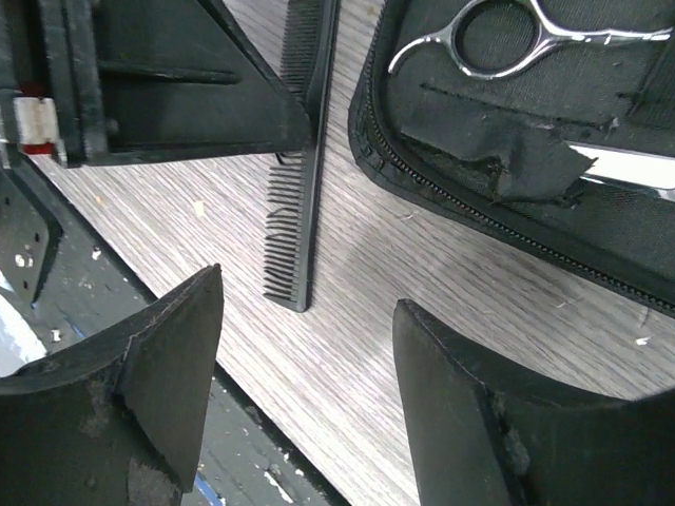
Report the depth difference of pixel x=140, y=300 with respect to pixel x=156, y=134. around 4.6in
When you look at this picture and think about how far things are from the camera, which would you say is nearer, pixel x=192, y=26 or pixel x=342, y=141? pixel x=192, y=26
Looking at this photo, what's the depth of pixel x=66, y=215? around 10.6in
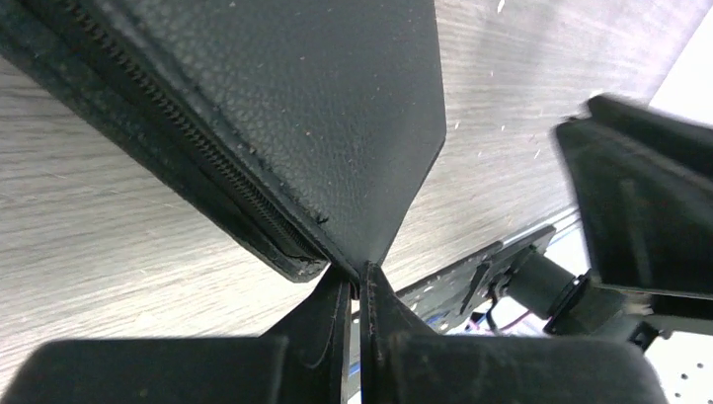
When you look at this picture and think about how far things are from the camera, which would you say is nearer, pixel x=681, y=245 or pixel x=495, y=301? pixel x=681, y=245
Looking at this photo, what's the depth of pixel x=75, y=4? around 2.7in
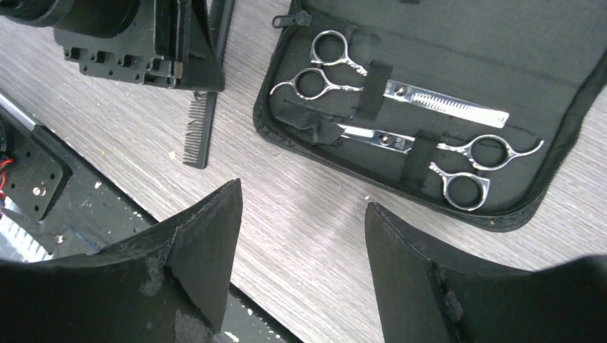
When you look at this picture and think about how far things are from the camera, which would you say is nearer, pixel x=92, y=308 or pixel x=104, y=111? pixel x=92, y=308
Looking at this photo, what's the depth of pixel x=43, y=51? around 12.7in
